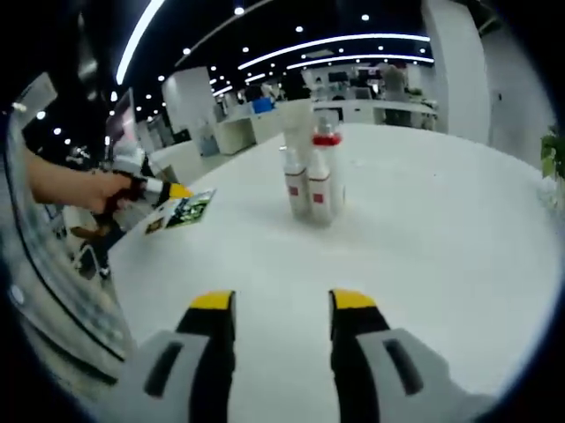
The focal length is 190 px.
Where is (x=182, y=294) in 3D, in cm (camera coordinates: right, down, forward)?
(-14.5, 12.3, 21.8)

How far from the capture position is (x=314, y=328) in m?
0.16

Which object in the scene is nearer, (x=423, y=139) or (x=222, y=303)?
(x=222, y=303)

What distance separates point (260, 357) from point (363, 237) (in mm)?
204

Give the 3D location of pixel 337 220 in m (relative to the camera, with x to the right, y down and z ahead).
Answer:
(0.088, 0.017, 0.287)

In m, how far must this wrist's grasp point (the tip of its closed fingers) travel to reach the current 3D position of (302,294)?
0.08

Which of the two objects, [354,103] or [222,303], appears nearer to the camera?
[222,303]

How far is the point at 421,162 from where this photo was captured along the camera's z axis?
0.39 meters

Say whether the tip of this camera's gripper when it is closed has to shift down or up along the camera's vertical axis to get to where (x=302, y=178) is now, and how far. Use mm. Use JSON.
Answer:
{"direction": "up", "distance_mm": 102}

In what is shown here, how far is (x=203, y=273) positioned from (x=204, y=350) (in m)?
0.22

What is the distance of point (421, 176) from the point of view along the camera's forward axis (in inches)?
13.37

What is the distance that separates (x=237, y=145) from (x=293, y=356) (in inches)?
153.53

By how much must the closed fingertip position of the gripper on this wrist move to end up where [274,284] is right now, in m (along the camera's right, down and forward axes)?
(-0.021, 0.036, 0.087)

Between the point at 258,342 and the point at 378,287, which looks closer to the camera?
the point at 258,342

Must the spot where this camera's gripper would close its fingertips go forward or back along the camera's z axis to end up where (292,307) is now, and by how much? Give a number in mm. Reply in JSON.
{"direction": "forward", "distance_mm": 57}

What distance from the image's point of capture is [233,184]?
1.629 feet

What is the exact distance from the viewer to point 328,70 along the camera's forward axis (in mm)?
4349

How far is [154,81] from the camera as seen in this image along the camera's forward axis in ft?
9.86

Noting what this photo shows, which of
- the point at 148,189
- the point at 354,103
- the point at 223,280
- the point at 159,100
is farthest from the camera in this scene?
the point at 159,100

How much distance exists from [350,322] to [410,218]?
0.835ft

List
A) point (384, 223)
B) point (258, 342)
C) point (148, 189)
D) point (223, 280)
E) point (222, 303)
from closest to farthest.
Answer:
point (222, 303)
point (258, 342)
point (223, 280)
point (384, 223)
point (148, 189)

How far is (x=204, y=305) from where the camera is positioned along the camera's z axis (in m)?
0.08

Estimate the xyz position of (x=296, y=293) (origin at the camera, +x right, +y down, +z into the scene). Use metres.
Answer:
(0.016, 0.097, 0.199)

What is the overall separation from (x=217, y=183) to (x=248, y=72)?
566.2 centimetres

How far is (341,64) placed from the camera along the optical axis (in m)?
4.11

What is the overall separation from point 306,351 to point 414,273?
0.15 metres

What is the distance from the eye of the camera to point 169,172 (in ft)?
5.51
